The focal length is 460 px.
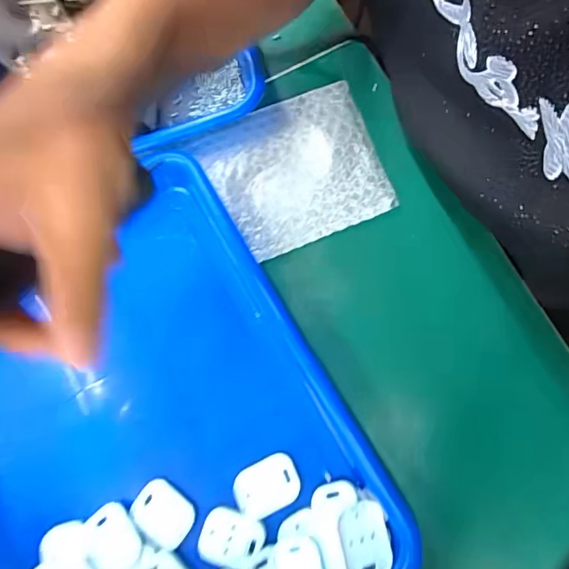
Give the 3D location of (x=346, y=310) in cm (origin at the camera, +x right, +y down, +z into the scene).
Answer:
(4.7, 1.9, 33.9)

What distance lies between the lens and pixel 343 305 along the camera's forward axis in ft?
1.116

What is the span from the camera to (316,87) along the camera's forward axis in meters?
0.368

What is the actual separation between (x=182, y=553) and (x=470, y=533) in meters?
0.178

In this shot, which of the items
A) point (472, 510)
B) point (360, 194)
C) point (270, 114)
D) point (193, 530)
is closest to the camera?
point (472, 510)

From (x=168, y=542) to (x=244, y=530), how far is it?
48 mm

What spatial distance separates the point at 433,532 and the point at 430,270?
16.9 cm

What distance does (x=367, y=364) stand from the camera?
328 mm

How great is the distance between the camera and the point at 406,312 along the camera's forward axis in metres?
0.323

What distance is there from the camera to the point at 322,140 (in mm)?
352

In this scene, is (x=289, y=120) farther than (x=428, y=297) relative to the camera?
Yes

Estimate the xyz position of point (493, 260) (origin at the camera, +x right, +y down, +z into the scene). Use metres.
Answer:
(0.146, -0.017, 0.307)

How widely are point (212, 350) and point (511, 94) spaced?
0.247 metres

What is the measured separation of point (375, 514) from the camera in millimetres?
276

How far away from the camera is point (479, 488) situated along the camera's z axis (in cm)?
27.7

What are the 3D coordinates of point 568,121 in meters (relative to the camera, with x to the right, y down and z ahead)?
(0.096, -0.055, 0.142)

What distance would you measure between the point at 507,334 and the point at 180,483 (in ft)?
0.770

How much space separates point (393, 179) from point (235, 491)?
0.790 feet

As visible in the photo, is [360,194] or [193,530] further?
[360,194]

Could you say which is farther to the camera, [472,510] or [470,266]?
[470,266]

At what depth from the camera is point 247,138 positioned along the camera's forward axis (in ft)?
1.204

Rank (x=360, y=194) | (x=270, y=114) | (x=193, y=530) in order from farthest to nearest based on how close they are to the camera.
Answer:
(x=270, y=114) → (x=360, y=194) → (x=193, y=530)

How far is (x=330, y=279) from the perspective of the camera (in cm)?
34.4
